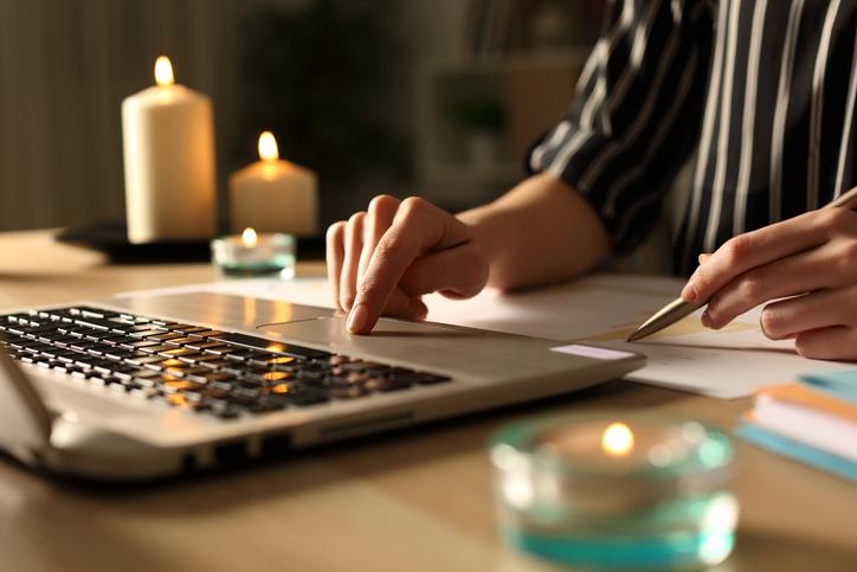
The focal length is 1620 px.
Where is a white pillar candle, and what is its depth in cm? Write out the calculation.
Position in the image: (169, 160)
Edge pixels: (162, 56), (172, 238)
Size in pixels = √((172 − 162)² + (238 − 56)²) = 182 px
Real size ≈ 14.3 cm
Depth = focal length × real size / size in pixels = 1620 × 14.3 / 182 = 127.3 cm
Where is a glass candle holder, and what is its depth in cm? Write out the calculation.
Position in the image: (255, 254)
Edge pixels: (212, 252), (295, 257)
Size in pixels = √((295 − 212)² + (257 − 252)²) = 83 px
Real size ≈ 5.9 cm
Depth = focal length × real size / size in pixels = 1620 × 5.9 / 83 = 115.2 cm
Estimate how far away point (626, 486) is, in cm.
56.3
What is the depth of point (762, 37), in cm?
111.4
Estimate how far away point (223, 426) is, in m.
0.646
